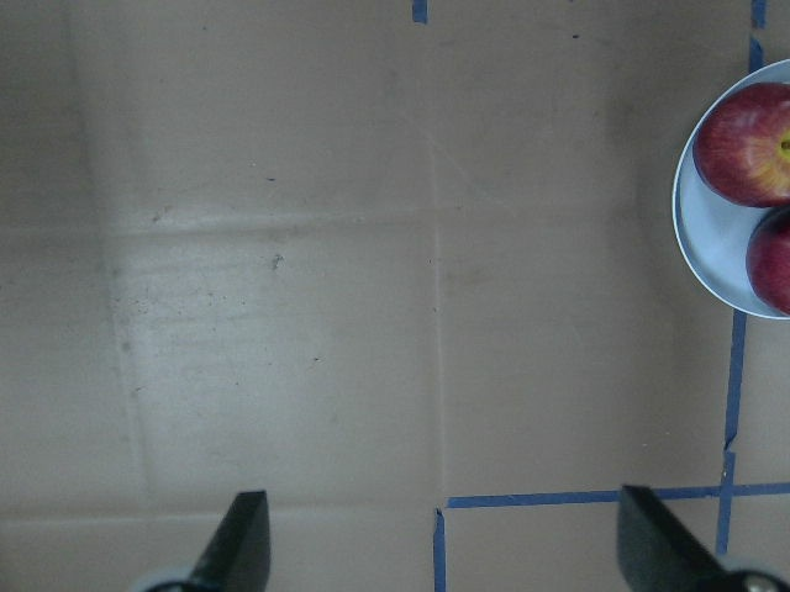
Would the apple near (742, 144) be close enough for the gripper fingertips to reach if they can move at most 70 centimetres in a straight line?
Yes.
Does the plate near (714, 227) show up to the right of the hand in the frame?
Yes.
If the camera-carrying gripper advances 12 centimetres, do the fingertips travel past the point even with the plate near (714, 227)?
No.
